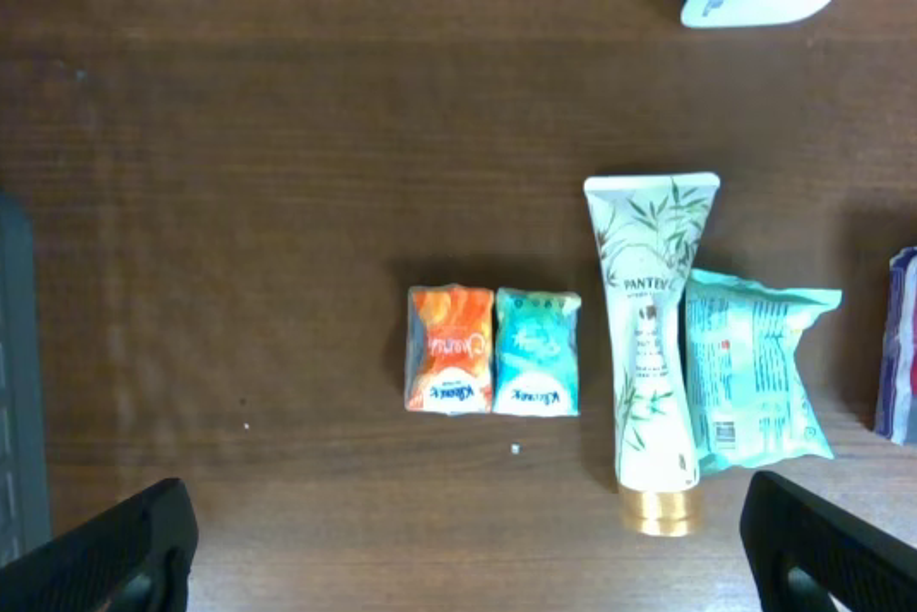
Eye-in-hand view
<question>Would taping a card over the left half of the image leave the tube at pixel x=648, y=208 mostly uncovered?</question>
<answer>Yes.</answer>
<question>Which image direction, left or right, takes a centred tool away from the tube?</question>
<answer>Left.</answer>
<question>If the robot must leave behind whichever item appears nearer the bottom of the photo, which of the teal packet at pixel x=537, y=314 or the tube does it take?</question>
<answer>The tube.</answer>
